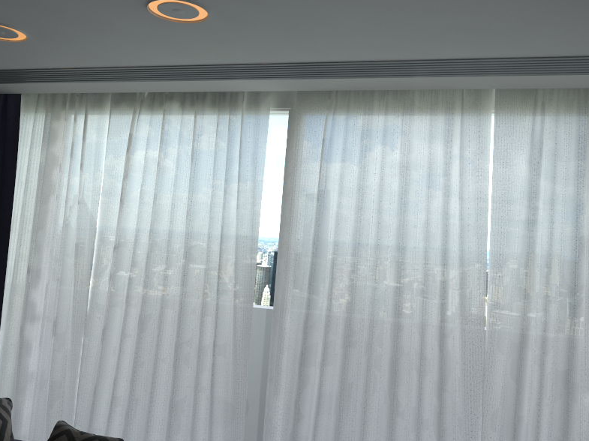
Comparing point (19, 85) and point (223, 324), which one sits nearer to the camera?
point (223, 324)

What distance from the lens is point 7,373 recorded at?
4.36m

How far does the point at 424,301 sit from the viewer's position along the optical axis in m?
3.50

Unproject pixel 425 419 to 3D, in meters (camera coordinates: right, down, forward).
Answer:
(0.68, 1.03, 3.47)

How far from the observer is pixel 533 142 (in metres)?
3.37

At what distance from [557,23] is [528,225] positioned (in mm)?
1146

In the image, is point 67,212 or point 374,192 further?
point 67,212

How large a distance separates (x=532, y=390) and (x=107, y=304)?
2470 mm

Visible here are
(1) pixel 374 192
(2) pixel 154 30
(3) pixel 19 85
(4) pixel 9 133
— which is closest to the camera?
(2) pixel 154 30

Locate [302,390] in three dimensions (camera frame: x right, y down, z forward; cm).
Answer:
(4, 92, 363)

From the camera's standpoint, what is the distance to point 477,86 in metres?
3.43

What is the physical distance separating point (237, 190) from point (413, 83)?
121 centimetres

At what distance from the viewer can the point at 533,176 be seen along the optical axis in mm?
3354

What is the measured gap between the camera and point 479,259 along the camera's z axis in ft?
11.3

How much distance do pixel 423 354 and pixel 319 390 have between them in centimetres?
60

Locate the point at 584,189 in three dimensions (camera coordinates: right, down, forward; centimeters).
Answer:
(145, -16, 329)

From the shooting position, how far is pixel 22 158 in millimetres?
4470

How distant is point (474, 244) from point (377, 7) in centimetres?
149

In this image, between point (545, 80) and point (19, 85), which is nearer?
point (545, 80)

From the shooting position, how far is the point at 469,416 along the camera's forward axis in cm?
340

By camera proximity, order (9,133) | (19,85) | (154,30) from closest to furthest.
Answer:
(154,30), (19,85), (9,133)

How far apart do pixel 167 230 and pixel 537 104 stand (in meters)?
2.26

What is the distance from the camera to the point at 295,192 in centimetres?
380
